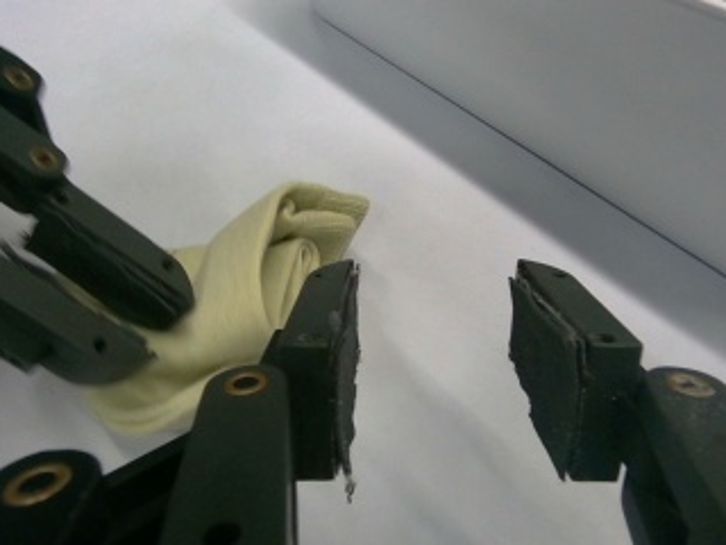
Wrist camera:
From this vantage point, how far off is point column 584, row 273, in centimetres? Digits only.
16.4

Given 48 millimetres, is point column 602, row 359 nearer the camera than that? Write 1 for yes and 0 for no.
0

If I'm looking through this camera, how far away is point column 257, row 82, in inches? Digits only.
9.4

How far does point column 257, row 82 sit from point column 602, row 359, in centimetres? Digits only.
21.7

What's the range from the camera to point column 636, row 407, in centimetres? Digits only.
6.8

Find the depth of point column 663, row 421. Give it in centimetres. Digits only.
6.0

